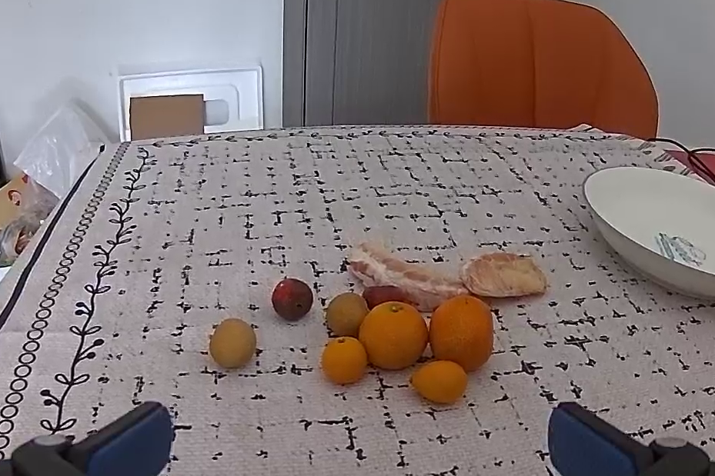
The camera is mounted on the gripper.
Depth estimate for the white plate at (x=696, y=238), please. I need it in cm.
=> 47.0
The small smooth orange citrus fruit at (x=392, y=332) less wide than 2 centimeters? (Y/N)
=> N
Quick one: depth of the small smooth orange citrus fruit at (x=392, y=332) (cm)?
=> 31.0
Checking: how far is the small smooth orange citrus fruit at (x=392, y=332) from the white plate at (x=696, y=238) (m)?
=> 0.341
